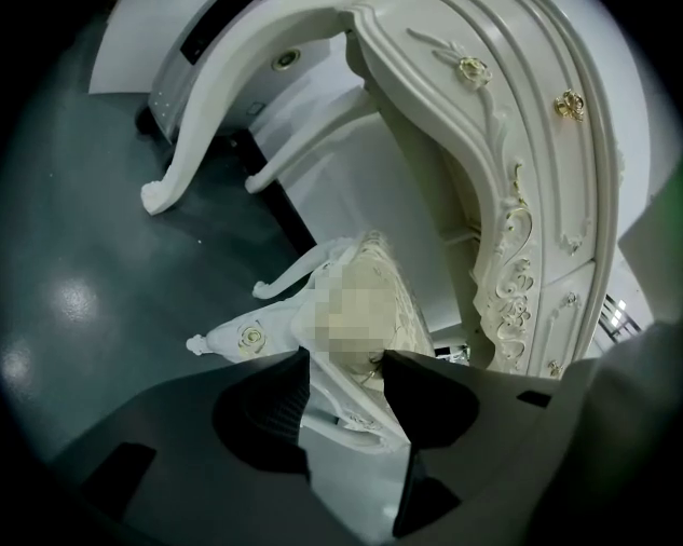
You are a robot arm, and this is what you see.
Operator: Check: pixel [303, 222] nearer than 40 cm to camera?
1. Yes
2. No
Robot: 2
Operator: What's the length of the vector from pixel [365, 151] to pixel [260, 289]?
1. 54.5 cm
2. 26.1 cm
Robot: 1
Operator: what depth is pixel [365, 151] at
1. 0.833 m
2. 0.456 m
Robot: 2
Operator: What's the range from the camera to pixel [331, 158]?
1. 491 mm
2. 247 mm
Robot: 1
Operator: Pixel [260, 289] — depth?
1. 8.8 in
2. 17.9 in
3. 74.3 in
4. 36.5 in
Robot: 2
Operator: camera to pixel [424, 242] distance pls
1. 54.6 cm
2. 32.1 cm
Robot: 1
